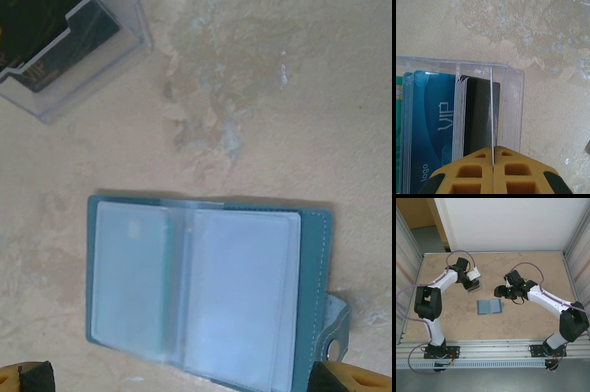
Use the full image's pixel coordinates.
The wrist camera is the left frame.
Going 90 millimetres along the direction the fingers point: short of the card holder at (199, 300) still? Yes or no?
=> Yes.
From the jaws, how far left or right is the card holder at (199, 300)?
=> About 0.011 metres right.
